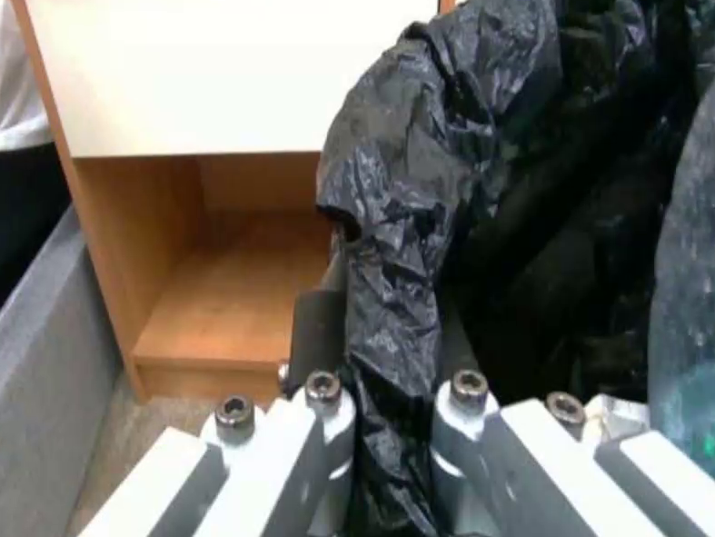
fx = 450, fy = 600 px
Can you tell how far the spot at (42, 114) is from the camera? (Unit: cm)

Maybe 45.4 cm.

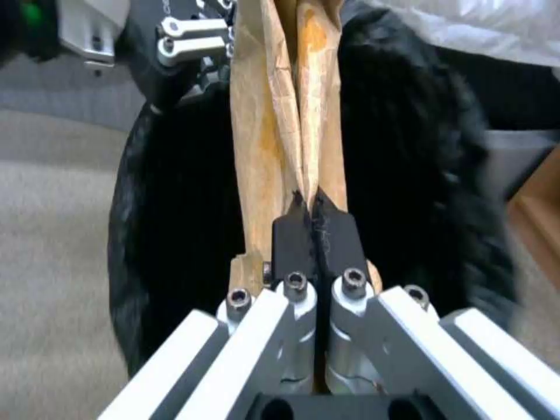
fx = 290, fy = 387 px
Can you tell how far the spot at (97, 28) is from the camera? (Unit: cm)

Maybe 15.5 cm.

